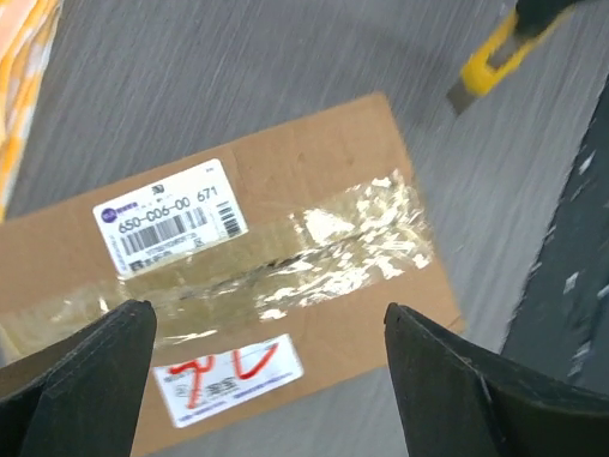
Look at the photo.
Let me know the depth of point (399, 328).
13.4 cm
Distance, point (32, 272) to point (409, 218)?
21.0 cm
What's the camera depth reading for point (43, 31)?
34.9 cm
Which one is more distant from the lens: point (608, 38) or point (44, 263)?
Point (608, 38)
